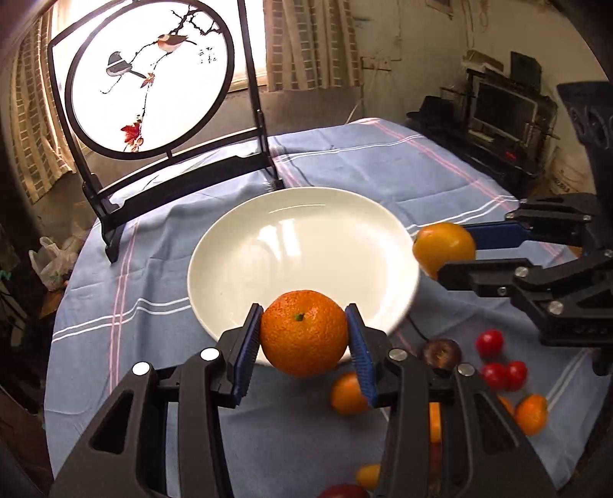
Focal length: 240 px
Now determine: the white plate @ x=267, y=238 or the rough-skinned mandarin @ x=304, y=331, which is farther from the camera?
Looks like the white plate.
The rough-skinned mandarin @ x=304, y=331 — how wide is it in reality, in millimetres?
Somewhere near 40 mm.
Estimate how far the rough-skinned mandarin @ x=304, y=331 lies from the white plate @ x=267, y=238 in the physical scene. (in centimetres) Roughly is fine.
Straight line: 23 cm.
